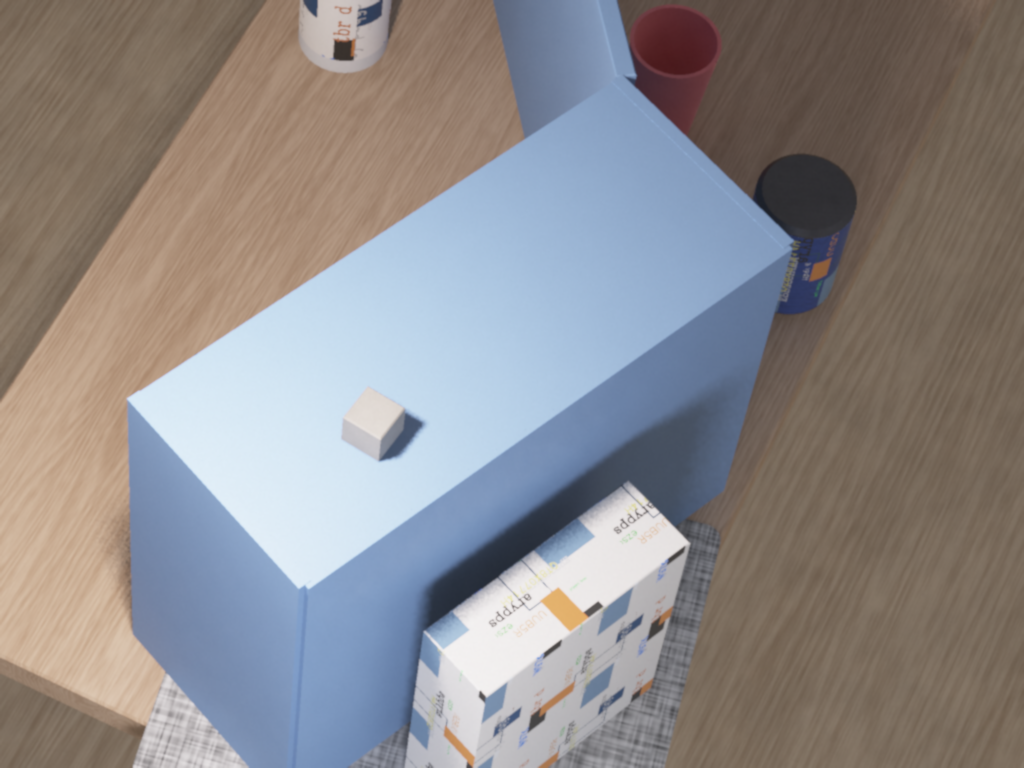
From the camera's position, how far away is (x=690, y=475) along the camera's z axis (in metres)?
2.310

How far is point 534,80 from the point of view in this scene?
97.11 inches

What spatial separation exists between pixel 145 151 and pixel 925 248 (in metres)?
0.861

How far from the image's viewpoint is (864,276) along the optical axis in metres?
3.623

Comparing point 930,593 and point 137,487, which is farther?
point 930,593

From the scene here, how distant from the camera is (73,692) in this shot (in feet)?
7.428

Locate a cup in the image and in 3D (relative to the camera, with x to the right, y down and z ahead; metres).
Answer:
(674,59), at (0.124, -0.247, 2.527)

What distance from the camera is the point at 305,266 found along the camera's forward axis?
8.066ft

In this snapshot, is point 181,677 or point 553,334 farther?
point 181,677

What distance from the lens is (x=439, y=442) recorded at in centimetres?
202.6

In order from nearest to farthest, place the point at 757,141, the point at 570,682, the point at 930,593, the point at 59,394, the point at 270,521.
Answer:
the point at 270,521 < the point at 570,682 < the point at 59,394 < the point at 757,141 < the point at 930,593

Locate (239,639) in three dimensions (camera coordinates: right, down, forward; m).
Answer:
(-0.173, 0.162, 2.107)

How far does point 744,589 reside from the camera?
3.406 meters

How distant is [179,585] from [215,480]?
0.167m

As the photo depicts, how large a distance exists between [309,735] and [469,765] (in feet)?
0.346

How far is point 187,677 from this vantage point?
7.352 ft

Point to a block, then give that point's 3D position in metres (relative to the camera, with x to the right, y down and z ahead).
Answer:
(373, 423), at (-0.083, 0.024, 1.997)

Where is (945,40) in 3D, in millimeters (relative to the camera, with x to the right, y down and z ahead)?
(342, -271, 2622)

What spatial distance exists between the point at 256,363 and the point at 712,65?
561 mm
